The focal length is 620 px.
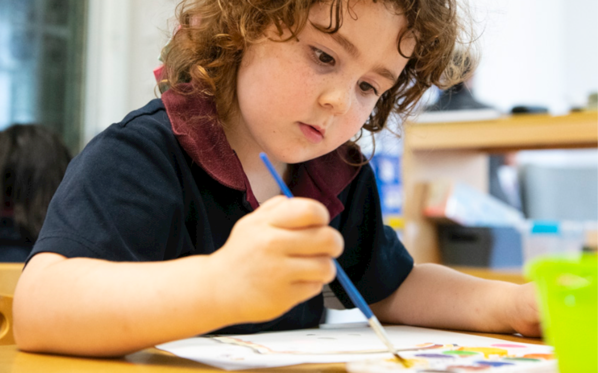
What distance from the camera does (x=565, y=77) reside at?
10.4ft

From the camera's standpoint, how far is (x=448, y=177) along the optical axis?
6.27 feet

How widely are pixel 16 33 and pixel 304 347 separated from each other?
2.24 meters

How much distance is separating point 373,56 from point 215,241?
0.85ft

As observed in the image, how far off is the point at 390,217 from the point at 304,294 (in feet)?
4.81

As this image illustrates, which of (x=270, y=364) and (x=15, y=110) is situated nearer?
(x=270, y=364)

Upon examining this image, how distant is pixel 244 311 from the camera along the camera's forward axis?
379 mm

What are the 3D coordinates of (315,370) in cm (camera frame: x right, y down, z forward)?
(1, 13, 43)

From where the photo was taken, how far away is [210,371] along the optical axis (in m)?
0.41

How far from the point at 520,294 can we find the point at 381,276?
0.18 m

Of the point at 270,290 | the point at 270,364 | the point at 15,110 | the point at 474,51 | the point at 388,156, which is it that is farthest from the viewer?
the point at 15,110

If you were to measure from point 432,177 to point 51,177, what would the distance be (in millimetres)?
1060

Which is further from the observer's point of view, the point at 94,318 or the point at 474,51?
the point at 474,51

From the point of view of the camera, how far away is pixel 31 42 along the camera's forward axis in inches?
94.0

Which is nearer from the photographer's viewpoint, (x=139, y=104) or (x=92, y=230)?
(x=92, y=230)

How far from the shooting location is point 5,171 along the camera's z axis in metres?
1.50

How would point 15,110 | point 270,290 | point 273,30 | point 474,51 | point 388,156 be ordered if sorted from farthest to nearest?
point 15,110 > point 388,156 > point 474,51 > point 273,30 > point 270,290

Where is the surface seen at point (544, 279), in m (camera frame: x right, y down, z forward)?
(0.14, 0.05, 0.36)

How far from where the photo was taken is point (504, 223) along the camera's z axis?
178 centimetres

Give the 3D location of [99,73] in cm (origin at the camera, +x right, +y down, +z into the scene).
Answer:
(-81, -46, 251)

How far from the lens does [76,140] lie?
2523mm

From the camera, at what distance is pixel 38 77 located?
2.43 meters

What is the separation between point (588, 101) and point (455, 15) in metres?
1.02
